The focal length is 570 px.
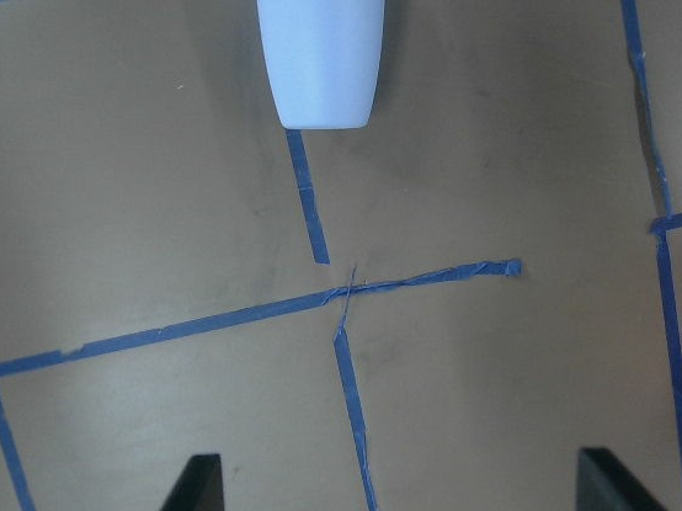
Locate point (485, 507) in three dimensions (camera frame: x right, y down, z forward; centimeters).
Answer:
(11.0, 19.2, 42.9)

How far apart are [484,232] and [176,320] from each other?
0.23 m

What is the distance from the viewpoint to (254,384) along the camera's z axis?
1.347 ft

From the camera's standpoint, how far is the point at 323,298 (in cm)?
40.3

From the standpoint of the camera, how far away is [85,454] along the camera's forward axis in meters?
0.41

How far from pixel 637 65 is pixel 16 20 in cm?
41.3

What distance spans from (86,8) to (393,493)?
1.305 ft

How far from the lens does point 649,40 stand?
381 mm

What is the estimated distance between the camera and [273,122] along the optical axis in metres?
0.39

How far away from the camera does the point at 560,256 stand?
1.321 ft

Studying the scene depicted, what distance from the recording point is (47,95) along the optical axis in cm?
37.7

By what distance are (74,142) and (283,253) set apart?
15.6cm

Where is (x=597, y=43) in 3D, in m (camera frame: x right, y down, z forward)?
(0.175, -0.144, 0.381)

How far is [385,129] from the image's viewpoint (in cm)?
38.7

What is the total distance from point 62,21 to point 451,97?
25.9 cm

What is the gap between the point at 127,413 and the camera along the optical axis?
0.41m

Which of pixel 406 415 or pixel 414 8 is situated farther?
pixel 406 415

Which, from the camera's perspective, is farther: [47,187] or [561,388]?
[561,388]

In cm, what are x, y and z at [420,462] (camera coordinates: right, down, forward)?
(5.9, 15.4, 42.2)

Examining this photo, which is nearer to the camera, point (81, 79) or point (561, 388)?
point (81, 79)

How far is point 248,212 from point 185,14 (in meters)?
0.14
